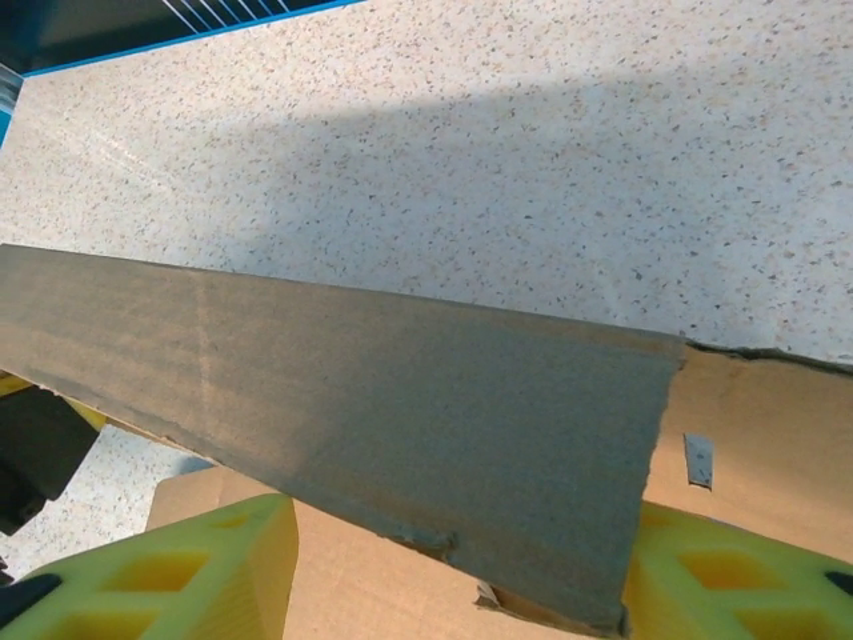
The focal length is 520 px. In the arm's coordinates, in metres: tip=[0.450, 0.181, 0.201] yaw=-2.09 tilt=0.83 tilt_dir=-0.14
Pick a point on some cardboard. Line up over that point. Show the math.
Cardboard: at (363, 587)
Spot straight below the gripper: (436, 519)
Gap right in the image ≈ -0.118 m
Gap up in the image ≈ -0.047 m
Image right, in the arm's axes = (cos(yaw), sin(yaw)) = (cos(-2.09), sin(-2.09)) = (-0.496, -0.868)
Image up, in the arm's axes = (-sin(yaw), cos(yaw)) = (0.868, -0.496)
Move = gap right × image right + gap up × image up = -0.118 × (-0.496, -0.868) + (-0.047) × (0.868, -0.496) = (0.018, 0.126) m
New position = tip + move = (0.450, 0.181) + (0.018, 0.126) = (0.468, 0.307) m
Distance to move = √(0.018² + 0.126²) = 0.127 m
Lined up already (within 0.02 m)? 0.127 ≥ 0.02, so no
